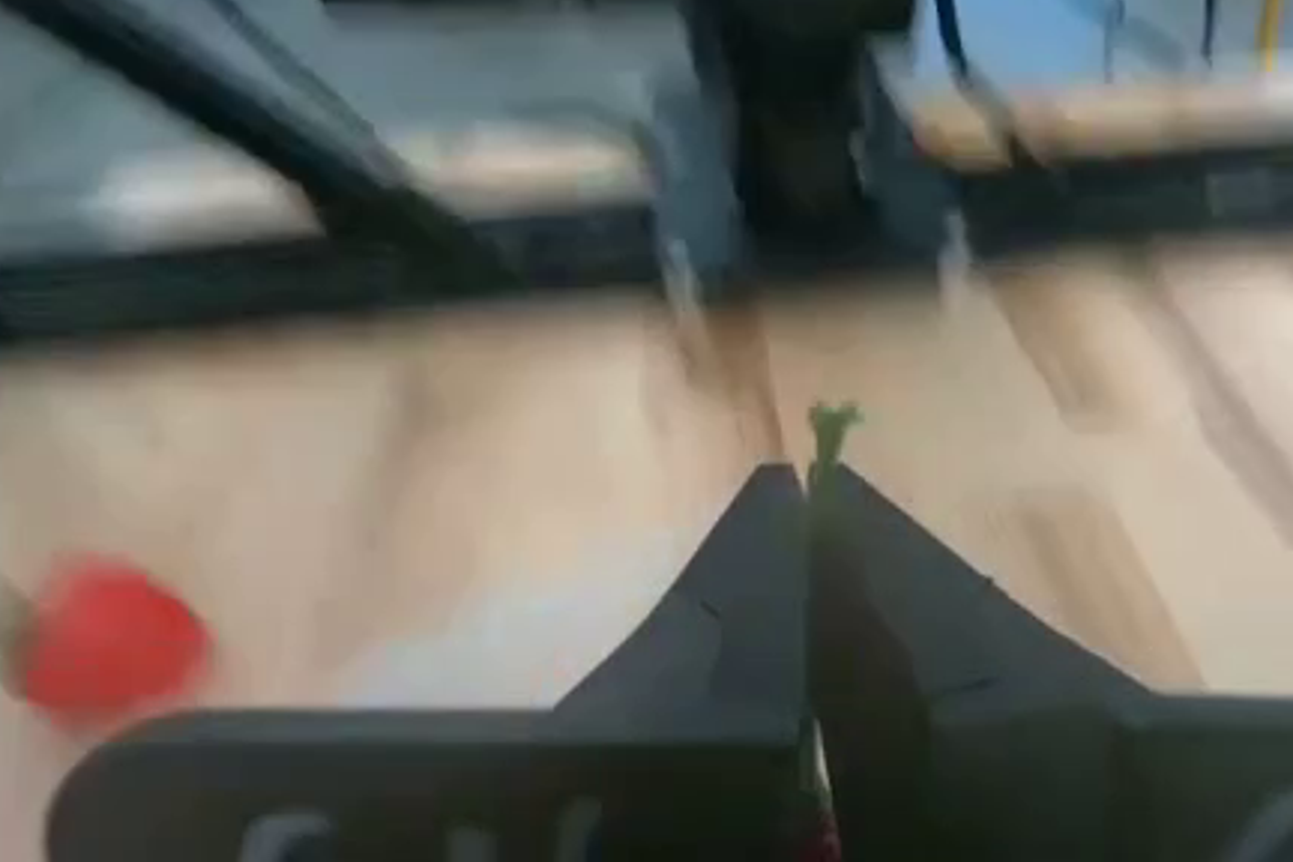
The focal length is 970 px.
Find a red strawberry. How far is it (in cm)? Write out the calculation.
Location: (103, 639)
Edge pixels: (33, 602), (174, 696)
Size in the image = sqrt((174 - 33)**2 + (696 - 602)**2) = 169 px
Physical size ~ 4.3 cm
Depth = focal length * physical size / size in the image = 970 * 4.3 / 169 = 24.7 cm
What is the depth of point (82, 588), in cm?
24.7
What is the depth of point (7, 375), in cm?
39.1
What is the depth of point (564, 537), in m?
0.29
